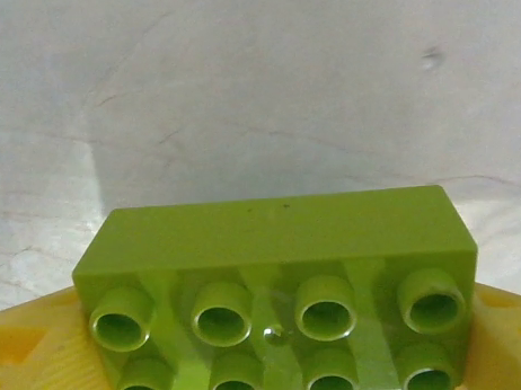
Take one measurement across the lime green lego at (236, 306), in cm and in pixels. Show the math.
True size: about 6.2 cm
Endpoints: (88, 318), (472, 289)
Size in the image = sqrt((472 - 88)^2 + (318 - 289)^2) = 385 px
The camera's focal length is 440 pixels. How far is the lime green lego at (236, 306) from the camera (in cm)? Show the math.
Distance from the camera = focal length * true size / size in the image = 440 * 6.2 / 385 = 7.1 cm
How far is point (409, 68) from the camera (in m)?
0.102
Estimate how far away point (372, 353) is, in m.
0.076
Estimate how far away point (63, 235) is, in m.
0.114
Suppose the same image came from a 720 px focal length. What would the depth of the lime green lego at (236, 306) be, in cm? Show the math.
Distance from the camera = focal length * true size / size in the image = 720 * 6.2 / 385 = 11.6 cm
